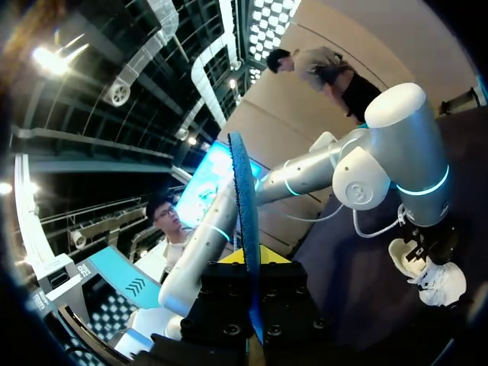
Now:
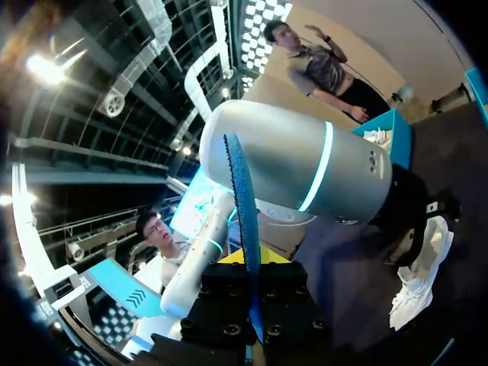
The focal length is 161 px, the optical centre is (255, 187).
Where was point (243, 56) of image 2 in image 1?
[251, 48]
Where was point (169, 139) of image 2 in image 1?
[175, 129]
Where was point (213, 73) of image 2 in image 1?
[220, 64]
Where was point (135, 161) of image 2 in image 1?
[140, 150]
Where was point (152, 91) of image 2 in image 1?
[159, 81]
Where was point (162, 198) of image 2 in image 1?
[166, 187]
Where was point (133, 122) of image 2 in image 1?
[138, 111]
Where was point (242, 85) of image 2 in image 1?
[249, 77]
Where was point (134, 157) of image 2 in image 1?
[139, 146]
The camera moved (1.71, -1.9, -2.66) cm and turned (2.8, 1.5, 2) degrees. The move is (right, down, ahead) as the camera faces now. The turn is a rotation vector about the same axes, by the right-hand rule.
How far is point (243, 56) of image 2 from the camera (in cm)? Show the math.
Same point in image 1: (251, 48)
Lens distortion: too large to triangulate
Depth ≈ 452.5 cm
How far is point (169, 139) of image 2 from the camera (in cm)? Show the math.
Same point in image 1: (175, 129)
Lens distortion: too large to triangulate
Depth ≈ 556.7 cm
